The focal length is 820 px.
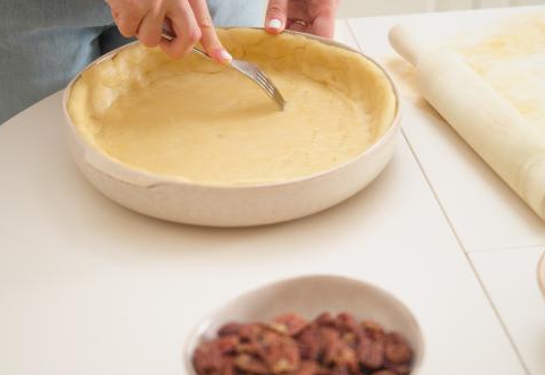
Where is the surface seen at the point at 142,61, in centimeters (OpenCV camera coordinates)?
(-18, -18, 115)

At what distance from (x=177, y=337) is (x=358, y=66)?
20.0 inches

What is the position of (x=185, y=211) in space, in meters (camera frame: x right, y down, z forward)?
(-0.09, 0.02, 0.86)

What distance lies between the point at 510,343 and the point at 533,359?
0.02 meters

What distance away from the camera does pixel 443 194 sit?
0.94 m

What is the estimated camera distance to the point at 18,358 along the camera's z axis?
716 millimetres

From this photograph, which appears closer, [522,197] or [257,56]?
[522,197]

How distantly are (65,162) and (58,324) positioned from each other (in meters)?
0.32

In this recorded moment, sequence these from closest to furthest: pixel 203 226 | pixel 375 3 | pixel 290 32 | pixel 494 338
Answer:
pixel 494 338 → pixel 203 226 → pixel 290 32 → pixel 375 3

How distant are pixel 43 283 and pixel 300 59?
1.72ft

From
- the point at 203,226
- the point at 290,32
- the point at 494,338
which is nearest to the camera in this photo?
the point at 494,338

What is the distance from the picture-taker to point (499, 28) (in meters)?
1.32

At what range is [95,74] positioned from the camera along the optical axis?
1.08m

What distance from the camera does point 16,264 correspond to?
0.84 meters

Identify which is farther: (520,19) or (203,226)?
(520,19)

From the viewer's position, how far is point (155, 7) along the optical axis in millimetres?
944

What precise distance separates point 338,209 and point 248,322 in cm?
27

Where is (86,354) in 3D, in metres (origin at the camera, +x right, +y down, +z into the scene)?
(-0.16, 0.15, 0.72)

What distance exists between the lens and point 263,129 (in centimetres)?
101

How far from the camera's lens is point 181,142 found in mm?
985

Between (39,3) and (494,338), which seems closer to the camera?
(494,338)

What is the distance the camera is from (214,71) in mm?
1176

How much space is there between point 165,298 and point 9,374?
0.16 m
